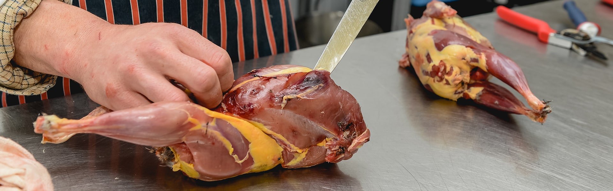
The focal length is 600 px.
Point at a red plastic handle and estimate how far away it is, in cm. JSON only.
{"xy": [525, 23], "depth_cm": 90.1}
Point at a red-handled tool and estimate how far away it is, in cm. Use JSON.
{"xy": [553, 35], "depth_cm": 84.9}
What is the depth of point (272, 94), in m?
0.505
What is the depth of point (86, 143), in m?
0.542
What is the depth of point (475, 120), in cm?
63.4
